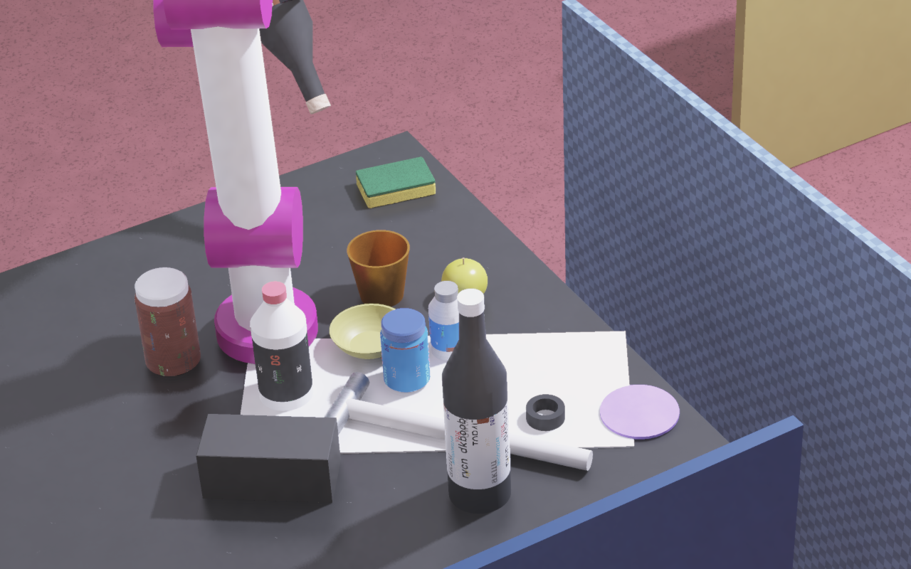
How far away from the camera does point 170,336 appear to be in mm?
2738

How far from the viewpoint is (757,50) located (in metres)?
4.268

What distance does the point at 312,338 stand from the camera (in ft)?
9.236

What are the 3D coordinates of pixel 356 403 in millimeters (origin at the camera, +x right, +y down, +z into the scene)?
(-125, 150, 2684)

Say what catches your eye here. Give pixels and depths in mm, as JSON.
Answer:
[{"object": "bottle", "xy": [476, 415], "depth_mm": 2461}, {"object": "box", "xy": [269, 458], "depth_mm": 2546}]

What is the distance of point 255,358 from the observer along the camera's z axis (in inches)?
105.87

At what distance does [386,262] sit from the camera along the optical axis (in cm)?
290.7

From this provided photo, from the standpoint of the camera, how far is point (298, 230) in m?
2.742

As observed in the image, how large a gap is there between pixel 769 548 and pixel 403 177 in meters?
0.824

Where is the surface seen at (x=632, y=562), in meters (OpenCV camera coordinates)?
(0.204, 0.320, 2.457)

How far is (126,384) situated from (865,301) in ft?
3.183

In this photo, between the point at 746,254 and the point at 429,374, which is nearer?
the point at 429,374

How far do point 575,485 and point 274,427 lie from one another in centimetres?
37.2

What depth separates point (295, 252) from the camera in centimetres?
271.6

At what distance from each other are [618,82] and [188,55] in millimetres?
2006

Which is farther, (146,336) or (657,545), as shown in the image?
(146,336)

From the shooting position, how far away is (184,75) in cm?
490.6

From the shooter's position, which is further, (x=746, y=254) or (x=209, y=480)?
(x=746, y=254)
